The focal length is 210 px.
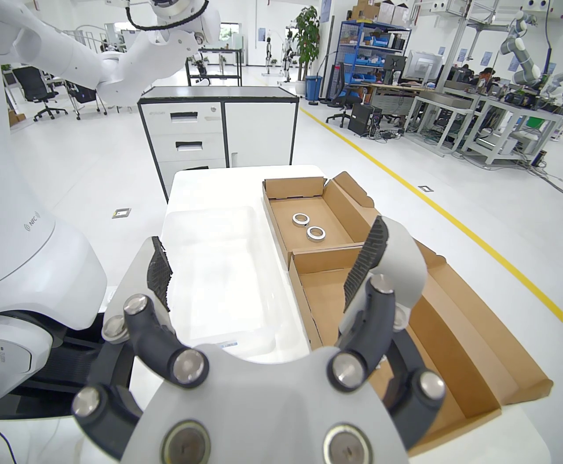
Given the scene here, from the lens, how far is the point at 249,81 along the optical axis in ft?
16.459

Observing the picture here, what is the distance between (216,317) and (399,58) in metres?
4.741

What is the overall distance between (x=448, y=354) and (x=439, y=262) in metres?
0.318

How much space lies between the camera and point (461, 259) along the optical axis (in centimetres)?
146.9

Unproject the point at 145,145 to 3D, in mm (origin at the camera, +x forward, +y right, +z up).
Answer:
(2672, -1585, 984)

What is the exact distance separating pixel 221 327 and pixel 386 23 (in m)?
6.280

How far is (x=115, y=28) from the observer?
4117 mm

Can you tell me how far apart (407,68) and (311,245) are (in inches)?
178.24

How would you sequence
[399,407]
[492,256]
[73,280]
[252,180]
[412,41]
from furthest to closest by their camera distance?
1. [412,41]
2. [492,256]
3. [252,180]
4. [73,280]
5. [399,407]

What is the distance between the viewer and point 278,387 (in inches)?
2.19

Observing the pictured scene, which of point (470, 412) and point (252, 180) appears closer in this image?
point (470, 412)

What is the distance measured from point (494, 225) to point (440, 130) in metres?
2.764

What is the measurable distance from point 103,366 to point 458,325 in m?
0.483

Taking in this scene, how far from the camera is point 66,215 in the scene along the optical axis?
5.222 ft

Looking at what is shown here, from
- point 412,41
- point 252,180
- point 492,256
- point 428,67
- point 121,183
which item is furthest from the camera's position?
point 412,41

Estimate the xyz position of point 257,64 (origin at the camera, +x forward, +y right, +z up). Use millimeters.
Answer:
(5267, -338, 4018)

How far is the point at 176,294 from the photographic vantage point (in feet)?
1.400

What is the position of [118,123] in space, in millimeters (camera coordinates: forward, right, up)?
(3322, -2431, 1582)

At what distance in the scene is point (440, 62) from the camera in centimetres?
344.4

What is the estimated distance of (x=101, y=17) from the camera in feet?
13.377

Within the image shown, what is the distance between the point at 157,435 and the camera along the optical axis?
0.157ft

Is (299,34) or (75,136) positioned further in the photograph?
(299,34)

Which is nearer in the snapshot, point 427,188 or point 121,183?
point 121,183
